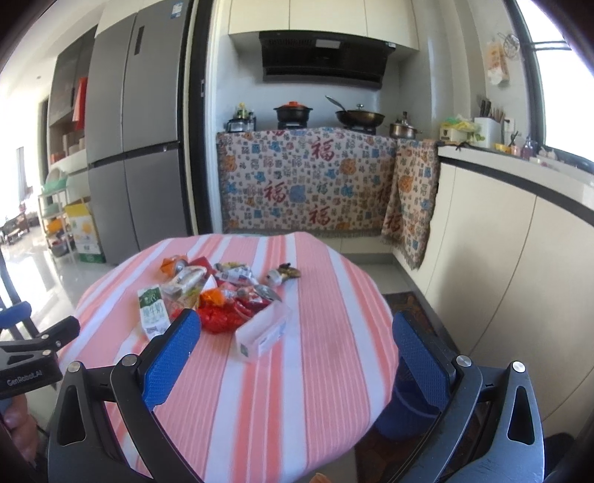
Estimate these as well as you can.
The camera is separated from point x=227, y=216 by 49 inches.
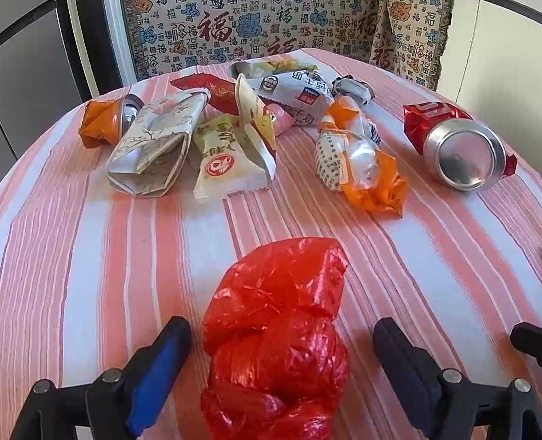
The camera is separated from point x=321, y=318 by 3 inches.
